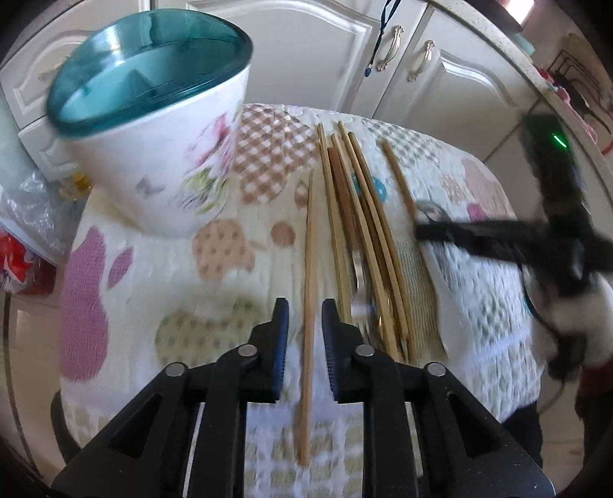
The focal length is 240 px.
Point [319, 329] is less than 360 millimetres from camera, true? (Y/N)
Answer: Y
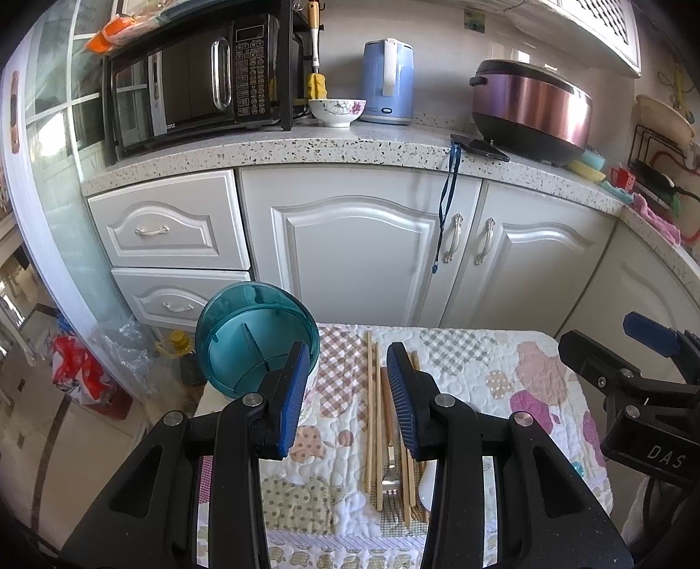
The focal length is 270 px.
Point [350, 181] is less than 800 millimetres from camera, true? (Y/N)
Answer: Y
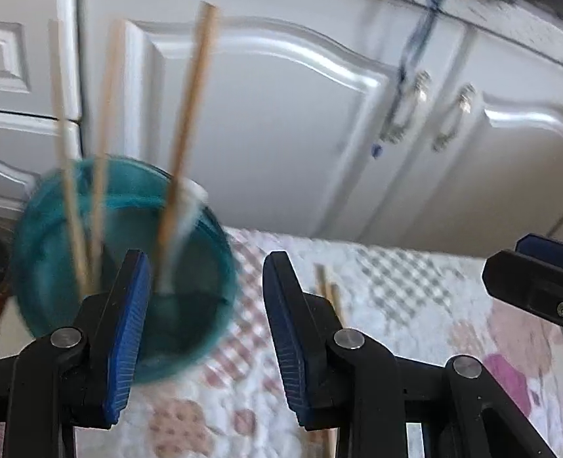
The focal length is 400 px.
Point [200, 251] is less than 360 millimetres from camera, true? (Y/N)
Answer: Y
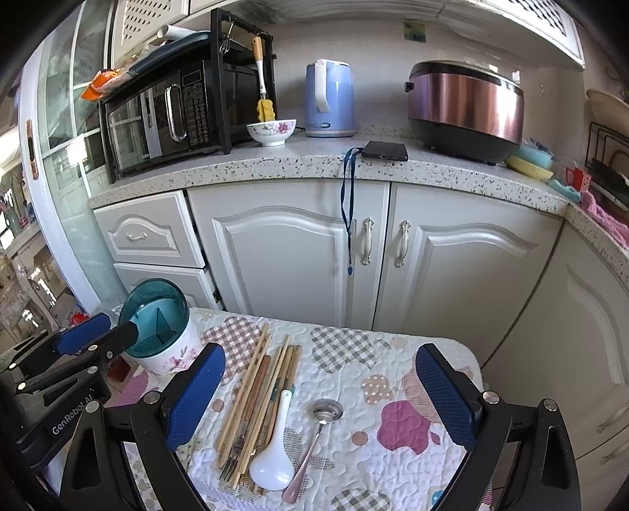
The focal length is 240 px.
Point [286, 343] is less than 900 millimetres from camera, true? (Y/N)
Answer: Y
